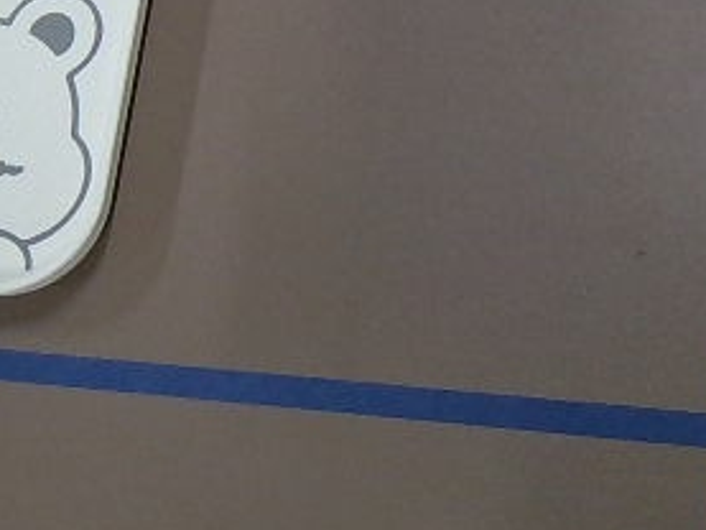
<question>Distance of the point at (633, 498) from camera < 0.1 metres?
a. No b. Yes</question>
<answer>a</answer>
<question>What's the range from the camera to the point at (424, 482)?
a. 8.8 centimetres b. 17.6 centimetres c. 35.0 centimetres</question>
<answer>c</answer>
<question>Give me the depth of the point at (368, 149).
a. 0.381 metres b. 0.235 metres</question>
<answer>a</answer>
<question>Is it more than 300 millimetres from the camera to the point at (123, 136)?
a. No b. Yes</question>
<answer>b</answer>
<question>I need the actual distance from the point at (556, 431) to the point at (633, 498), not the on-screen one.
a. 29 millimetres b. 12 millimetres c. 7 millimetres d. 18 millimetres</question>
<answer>a</answer>
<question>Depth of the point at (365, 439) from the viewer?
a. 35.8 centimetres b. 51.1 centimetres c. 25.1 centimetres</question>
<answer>a</answer>
